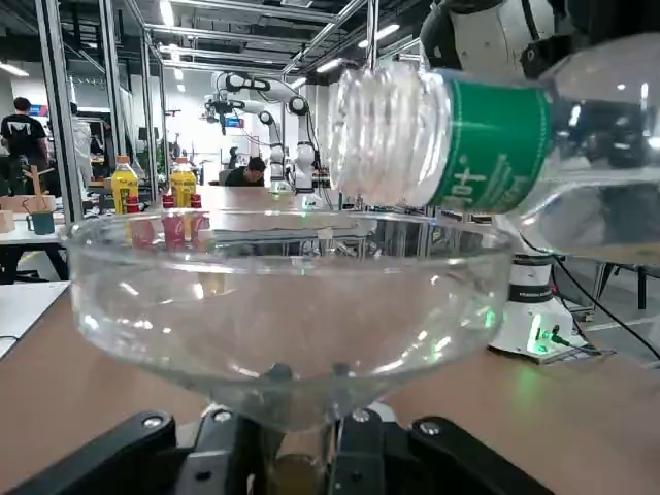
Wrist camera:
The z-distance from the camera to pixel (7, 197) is 1.914 m.
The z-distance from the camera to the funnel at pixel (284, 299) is 0.087 m.
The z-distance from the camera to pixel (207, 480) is 0.077 m.
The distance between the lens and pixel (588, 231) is 0.155 m.
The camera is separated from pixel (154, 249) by 0.175 m.
